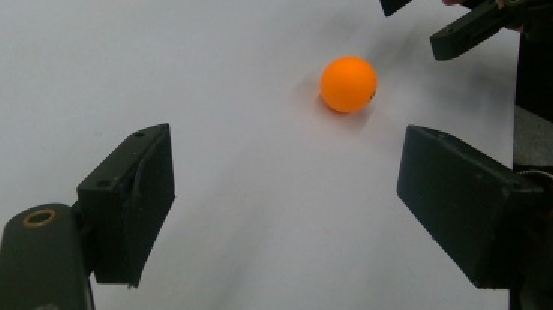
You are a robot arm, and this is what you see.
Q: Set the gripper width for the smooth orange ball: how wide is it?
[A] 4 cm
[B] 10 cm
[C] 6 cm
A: A
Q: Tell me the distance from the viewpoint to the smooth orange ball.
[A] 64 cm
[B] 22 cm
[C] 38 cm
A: B
